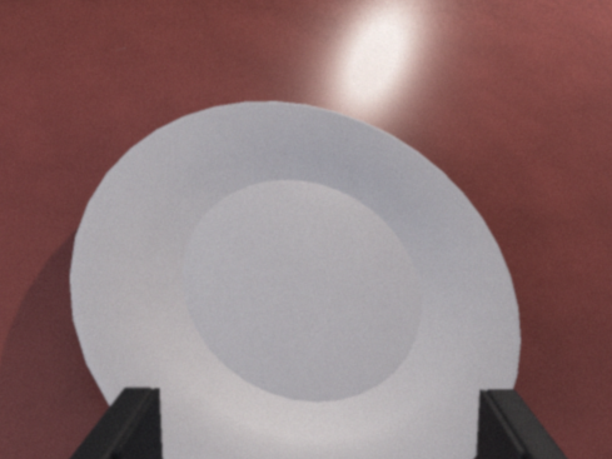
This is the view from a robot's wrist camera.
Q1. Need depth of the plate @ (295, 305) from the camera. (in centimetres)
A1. 29.6 cm

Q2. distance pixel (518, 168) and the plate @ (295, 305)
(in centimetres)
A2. 24.8 cm

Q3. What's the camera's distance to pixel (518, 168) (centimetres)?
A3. 42.6 cm

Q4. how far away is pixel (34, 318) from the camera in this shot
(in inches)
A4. 10.2 in

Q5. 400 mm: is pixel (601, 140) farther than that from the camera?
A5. yes

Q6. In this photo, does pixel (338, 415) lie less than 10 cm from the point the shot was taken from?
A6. no

